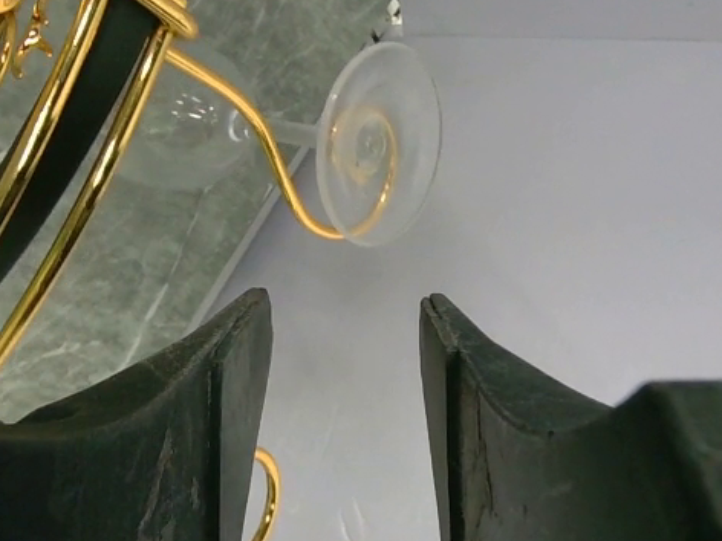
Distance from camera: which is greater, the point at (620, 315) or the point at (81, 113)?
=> The point at (620, 315)
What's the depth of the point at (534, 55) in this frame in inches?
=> 21.7 in
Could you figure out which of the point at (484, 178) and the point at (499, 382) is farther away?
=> The point at (484, 178)
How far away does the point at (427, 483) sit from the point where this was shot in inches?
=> 16.2 in
